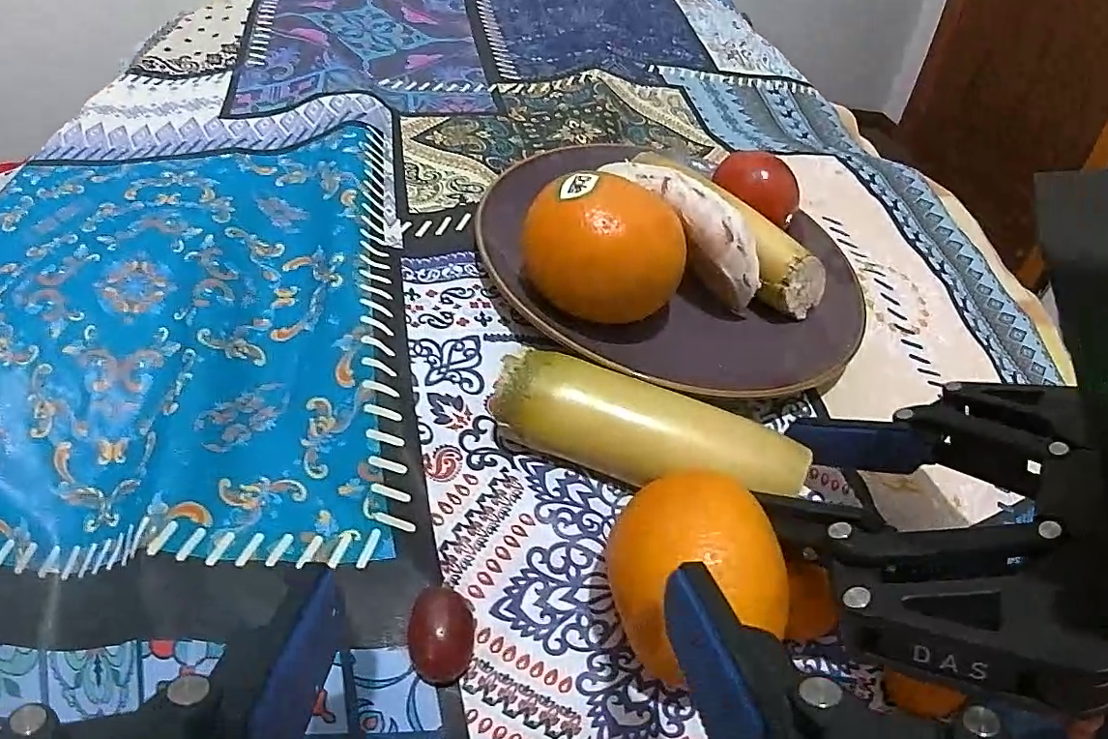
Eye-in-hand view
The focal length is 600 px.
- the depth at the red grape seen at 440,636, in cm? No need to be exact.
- about 16 cm
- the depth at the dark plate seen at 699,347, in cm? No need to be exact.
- about 24 cm
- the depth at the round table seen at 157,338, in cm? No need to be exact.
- about 22 cm
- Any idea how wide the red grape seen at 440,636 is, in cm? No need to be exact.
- about 2 cm
